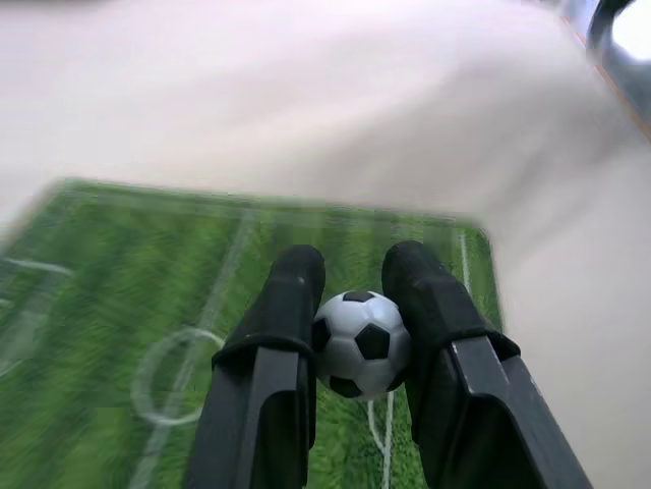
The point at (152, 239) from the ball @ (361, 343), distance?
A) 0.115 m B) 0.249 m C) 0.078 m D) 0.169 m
D)
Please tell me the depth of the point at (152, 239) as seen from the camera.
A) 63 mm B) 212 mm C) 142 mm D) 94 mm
B)
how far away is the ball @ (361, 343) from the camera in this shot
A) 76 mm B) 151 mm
A)
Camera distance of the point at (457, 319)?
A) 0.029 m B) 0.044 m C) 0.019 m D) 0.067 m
D)
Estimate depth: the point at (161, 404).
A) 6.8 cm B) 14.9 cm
B)
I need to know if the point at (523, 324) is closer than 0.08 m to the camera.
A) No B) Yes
A)
